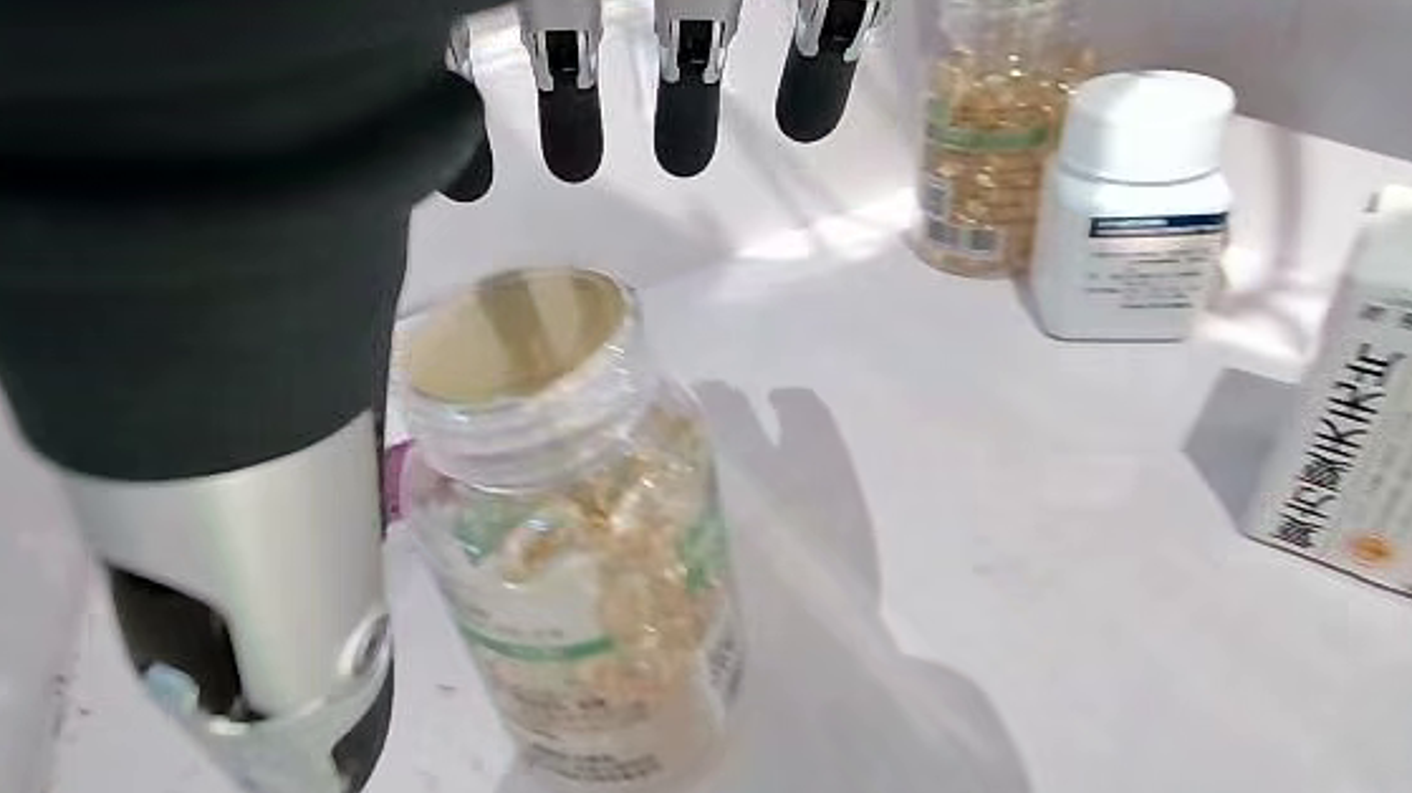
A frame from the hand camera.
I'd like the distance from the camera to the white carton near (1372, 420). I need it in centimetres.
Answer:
It's about 14.2 cm away.
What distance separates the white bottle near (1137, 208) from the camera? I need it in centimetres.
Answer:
Roughly 20.7 cm.
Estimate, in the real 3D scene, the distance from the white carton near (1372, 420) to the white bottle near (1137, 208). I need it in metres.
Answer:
Looks like 0.082 m.
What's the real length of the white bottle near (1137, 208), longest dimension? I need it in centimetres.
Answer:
close to 7.5 cm
